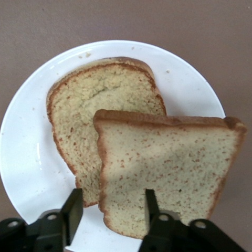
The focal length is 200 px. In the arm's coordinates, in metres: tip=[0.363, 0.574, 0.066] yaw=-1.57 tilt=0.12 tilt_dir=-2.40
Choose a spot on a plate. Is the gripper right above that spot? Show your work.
Plate: pixel (22, 153)
Where the gripper would land: (114, 193)
Offset right in the picture ≈ -0.085 m
Offset up in the picture ≈ 0.030 m
Picture right, in the arm's axes = (cos(yaw), sin(yaw)) = (cos(-1.57), sin(-1.57)) = (0.001, -1.000)
Picture up, in the arm's axes = (-sin(yaw), cos(yaw)) = (1.000, 0.001)
Move = offset right × picture right + offset up × picture up = -0.085 × (0.001, -1.000) + 0.030 × (1.000, 0.001) = (0.030, 0.085) m
Target = tip + move = (0.363, 0.574) + (0.030, 0.085) = (0.393, 0.659) m
Length of the move = √(0.030² + 0.085²) = 0.090 m
Lined up (within 0.02 m)? 0.090 ≥ 0.02, so no
